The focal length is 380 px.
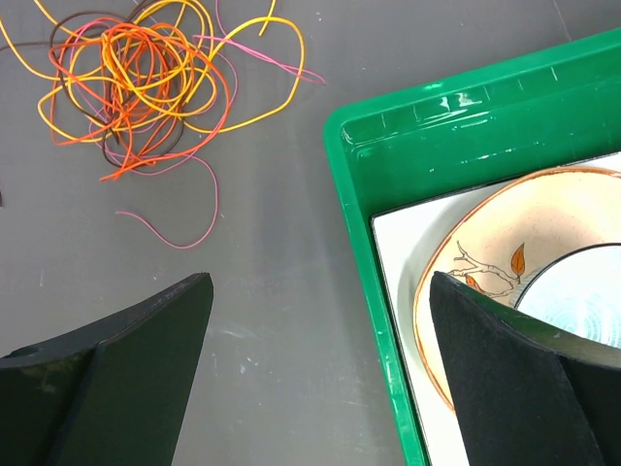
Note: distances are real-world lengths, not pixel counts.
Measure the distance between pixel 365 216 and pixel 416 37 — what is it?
0.144 m

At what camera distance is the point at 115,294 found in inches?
12.76

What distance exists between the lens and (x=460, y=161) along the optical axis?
287 mm

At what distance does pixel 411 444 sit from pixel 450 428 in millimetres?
57

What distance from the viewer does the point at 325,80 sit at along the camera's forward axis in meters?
0.300

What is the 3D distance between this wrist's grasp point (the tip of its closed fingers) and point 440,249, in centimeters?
13.2

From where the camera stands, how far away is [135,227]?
1.053 feet

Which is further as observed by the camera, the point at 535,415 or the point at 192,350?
the point at 192,350

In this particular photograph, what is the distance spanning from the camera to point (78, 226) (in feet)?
1.074

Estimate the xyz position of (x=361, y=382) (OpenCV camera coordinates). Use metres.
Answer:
(0.037, 0.118, 0.301)

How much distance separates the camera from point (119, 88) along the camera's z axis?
0.313 meters

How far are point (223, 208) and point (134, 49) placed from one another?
6.02 inches

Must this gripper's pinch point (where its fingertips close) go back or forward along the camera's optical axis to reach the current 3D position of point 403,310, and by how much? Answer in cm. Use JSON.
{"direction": "forward", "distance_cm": 12.3}

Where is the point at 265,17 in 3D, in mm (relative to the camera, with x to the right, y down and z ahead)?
(-41, -175, 305)

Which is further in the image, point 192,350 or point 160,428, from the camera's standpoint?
point 192,350

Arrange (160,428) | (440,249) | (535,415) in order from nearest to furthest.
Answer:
(535,415)
(160,428)
(440,249)

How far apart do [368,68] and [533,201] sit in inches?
6.16

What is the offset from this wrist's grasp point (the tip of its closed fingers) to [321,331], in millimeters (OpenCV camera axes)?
(4, 59, 154)

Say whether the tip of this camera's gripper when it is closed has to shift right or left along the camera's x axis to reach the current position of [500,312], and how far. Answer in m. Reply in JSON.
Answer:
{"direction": "right", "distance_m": 0.048}

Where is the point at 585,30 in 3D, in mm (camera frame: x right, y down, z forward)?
(199, -150, 277)

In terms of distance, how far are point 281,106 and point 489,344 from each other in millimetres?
256

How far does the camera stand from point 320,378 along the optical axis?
0.304 meters

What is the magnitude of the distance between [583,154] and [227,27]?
0.294 metres

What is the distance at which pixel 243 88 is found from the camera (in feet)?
1.010

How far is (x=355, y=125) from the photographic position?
248mm

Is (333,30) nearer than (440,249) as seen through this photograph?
No

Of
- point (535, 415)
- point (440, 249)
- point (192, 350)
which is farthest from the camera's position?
point (440, 249)
